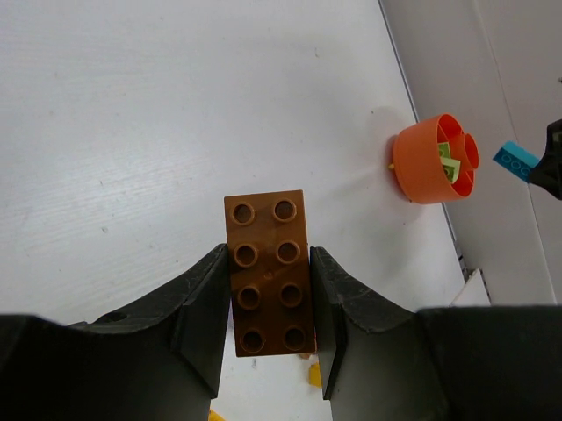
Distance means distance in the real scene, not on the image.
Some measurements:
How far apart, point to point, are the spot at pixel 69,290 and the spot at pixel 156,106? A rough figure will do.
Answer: About 7in, straight-line.
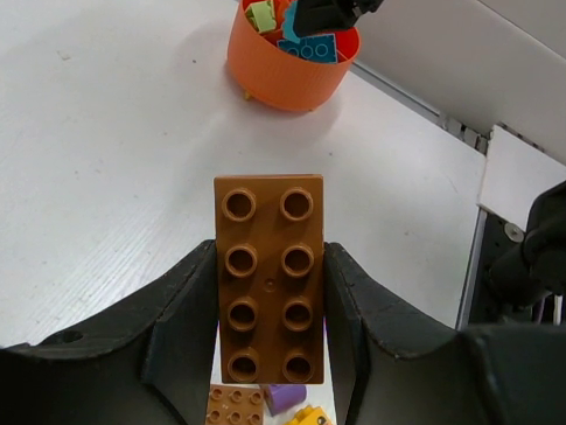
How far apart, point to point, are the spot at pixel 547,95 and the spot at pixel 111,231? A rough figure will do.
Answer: About 25in, straight-line.
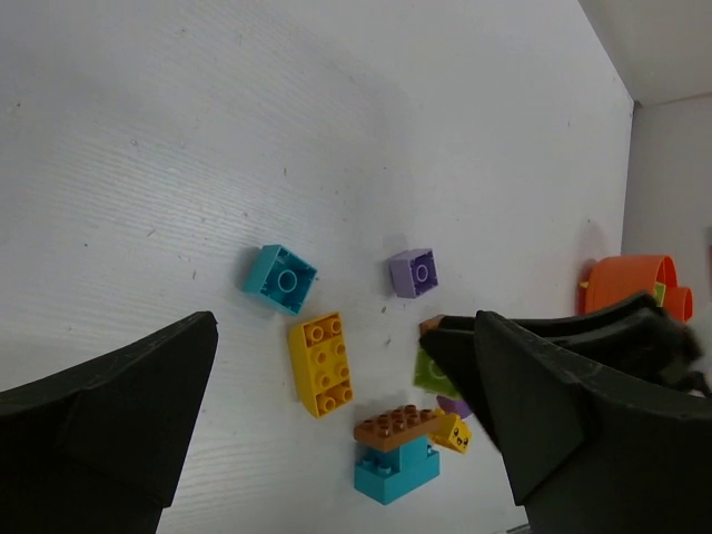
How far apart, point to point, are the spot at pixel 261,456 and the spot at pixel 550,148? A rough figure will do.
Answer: About 19in, straight-line.
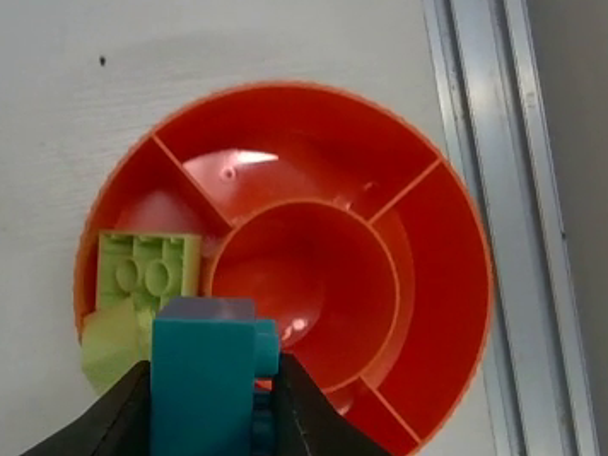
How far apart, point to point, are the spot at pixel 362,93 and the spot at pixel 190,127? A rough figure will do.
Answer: About 5in, straight-line.
